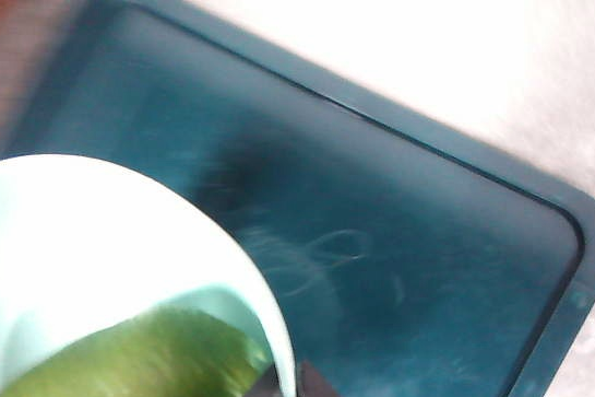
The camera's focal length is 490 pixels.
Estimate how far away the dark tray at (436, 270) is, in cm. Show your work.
Actual size: about 26.9 cm
Edges: (44, 74), (556, 368)
Apparent size = sqrt((556 - 44)^2 + (368 - 74)^2) = 590 px
Distance from the camera = focal length * actual size / apparent size = 490 * 26.9 / 590 = 22.3 cm
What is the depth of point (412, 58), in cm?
22.2
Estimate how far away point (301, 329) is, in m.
0.22
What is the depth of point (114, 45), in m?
0.24
